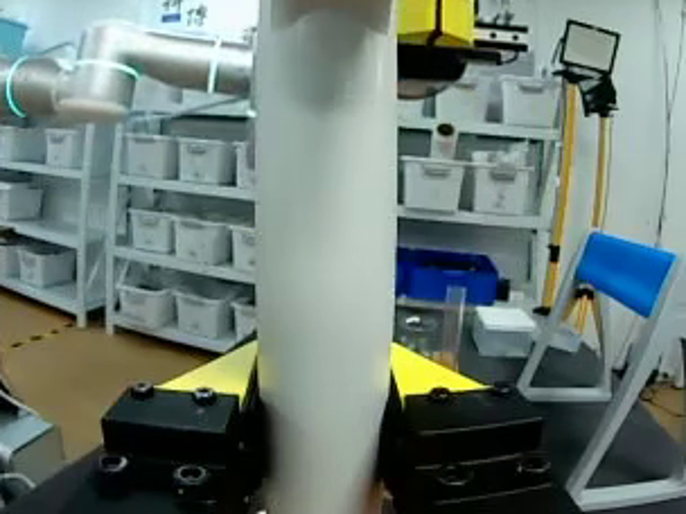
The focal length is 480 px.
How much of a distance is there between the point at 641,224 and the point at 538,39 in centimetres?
127.4

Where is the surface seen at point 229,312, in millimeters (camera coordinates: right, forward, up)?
(-618, 2559, -313)

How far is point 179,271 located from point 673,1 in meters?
3.643

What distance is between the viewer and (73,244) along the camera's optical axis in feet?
8.667

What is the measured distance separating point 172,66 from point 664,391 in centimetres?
295.8

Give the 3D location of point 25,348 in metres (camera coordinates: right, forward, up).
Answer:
(-1.694, 2.148, -0.573)

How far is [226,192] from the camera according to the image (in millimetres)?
2363

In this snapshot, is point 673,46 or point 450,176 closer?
point 450,176

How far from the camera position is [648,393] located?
229.7 cm

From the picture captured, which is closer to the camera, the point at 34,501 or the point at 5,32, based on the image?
the point at 34,501

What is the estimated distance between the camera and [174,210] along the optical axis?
2914 millimetres

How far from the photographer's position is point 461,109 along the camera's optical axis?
83.57 inches

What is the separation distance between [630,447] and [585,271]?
0.256 metres

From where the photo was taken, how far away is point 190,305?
2496 millimetres

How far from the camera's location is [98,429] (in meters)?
1.650

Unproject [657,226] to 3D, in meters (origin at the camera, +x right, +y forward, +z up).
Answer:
(1.907, 2.435, 0.101)

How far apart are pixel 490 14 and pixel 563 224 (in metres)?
1.372

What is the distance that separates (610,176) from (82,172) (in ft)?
10.203

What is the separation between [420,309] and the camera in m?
2.535

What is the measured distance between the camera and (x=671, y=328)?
36.1 cm

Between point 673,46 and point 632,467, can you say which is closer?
point 632,467

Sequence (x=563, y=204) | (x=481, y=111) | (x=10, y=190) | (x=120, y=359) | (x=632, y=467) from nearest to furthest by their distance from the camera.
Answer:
(x=632, y=467)
(x=563, y=204)
(x=481, y=111)
(x=120, y=359)
(x=10, y=190)

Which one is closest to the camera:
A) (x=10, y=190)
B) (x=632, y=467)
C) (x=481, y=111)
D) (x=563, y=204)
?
(x=632, y=467)
